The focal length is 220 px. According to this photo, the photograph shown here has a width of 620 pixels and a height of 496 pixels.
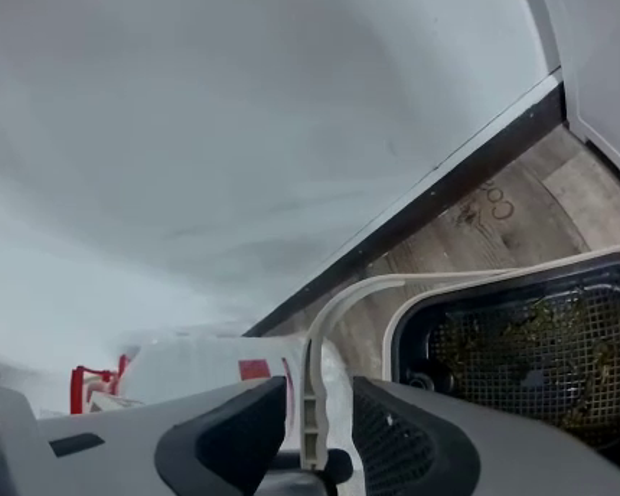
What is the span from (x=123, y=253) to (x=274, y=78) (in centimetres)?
33.9

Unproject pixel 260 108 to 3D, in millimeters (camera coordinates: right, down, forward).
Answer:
(-47, -134, 191)

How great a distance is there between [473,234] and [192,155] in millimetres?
391

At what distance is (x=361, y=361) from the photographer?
1.350 feet

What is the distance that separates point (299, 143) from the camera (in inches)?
8.95

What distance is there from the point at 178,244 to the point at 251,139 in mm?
205

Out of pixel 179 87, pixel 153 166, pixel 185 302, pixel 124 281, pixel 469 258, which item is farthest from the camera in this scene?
pixel 185 302

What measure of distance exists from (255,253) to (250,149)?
0.614 ft

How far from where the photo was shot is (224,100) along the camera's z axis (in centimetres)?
17.7

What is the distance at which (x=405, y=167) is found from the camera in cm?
27.2

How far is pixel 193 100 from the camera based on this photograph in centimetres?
16.9

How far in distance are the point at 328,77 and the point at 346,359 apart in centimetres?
48.7

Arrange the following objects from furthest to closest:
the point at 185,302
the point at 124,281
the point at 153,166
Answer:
the point at 185,302, the point at 124,281, the point at 153,166

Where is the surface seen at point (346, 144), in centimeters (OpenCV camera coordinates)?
(4.1, -11.7, 23.7)

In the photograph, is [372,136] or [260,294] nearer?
[372,136]

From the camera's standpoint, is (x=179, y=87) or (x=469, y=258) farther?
(x=469, y=258)

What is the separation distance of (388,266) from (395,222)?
0.311ft

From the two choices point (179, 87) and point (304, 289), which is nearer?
point (179, 87)

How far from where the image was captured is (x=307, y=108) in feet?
0.65

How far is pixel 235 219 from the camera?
30.0cm

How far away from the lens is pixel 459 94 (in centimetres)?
19.0

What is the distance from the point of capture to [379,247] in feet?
1.33

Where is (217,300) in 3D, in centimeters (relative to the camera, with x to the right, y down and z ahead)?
(-21.8, 12.0, 47.6)
